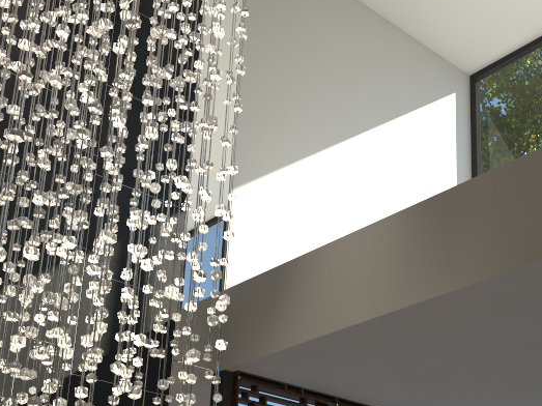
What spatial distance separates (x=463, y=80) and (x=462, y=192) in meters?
3.87

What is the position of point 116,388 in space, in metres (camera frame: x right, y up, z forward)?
(-0.54, -0.65, 3.12)

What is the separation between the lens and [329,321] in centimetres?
440

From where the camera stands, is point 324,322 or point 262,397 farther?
point 262,397

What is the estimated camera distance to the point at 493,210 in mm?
3773

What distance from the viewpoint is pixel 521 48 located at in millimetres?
7325

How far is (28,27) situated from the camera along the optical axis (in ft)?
11.2

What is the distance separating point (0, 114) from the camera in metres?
3.63

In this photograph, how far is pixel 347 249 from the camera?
4478mm

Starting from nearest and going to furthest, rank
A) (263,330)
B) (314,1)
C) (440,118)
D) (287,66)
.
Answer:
(263,330) → (287,66) → (314,1) → (440,118)

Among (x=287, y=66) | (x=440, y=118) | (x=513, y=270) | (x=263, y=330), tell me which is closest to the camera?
(x=513, y=270)

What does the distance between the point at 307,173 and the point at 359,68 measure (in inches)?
44.5

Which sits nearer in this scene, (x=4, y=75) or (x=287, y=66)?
(x=4, y=75)

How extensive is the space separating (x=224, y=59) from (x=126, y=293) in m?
2.90

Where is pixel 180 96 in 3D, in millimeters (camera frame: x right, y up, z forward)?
(-351, 408, 3759)

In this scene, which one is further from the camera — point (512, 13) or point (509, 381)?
point (512, 13)

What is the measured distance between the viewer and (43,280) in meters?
3.67

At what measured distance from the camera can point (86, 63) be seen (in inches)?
159

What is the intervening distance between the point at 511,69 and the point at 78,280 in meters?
4.78

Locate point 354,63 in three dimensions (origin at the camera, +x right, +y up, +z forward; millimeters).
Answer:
(621, 993, 6758)

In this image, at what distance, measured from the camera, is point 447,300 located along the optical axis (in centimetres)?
390

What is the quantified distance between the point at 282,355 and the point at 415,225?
1099 mm

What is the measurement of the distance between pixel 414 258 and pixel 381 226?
32cm
